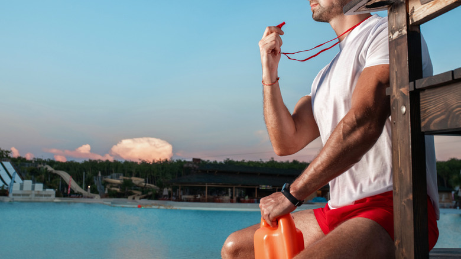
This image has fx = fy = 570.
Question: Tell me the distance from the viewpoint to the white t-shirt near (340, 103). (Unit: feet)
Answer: 6.4ft

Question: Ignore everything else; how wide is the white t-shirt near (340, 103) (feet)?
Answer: 1.8ft

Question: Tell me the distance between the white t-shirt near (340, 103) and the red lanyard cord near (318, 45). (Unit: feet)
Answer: 1.1ft

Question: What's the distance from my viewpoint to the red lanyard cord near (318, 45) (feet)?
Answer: 7.2ft

